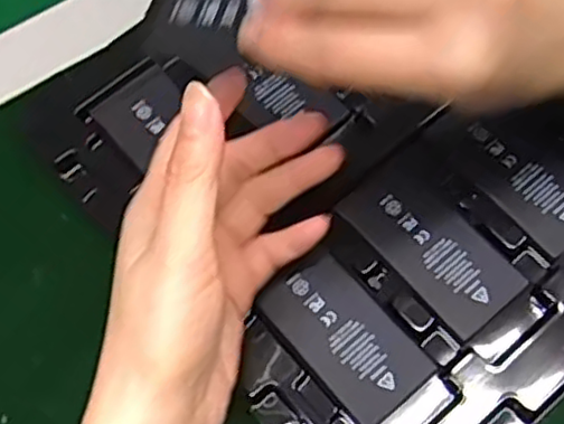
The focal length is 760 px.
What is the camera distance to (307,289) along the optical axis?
346 millimetres

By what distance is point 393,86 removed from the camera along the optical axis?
9.53 inches

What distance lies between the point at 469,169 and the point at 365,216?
0.184 ft

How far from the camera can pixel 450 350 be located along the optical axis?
13.29 inches

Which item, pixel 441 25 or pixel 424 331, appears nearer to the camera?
pixel 441 25

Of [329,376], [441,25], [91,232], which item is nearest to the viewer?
[441,25]

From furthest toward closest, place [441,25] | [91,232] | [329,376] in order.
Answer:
[91,232], [329,376], [441,25]

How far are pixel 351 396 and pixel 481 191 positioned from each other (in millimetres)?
116

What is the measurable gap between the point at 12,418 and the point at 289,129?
180 mm

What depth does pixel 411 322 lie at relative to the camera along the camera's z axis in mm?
337

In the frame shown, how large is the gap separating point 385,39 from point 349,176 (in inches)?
5.25

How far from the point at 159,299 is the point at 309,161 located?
0.103 m

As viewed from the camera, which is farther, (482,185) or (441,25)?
(482,185)

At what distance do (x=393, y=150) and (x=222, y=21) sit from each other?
0.121 metres

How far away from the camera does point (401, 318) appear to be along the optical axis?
0.339 metres

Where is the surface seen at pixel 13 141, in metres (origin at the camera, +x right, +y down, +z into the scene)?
(-0.137, -0.036, 0.392)

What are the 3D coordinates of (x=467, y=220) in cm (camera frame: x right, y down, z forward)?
(8.7, 0.4, 35.5)

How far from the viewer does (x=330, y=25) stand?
0.798 ft

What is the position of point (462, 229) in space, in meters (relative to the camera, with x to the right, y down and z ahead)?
(0.085, 0.008, 0.353)

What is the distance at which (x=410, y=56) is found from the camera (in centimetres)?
23.5

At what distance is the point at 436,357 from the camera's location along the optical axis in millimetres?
337

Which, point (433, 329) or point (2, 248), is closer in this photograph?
point (433, 329)

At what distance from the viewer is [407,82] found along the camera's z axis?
0.239m
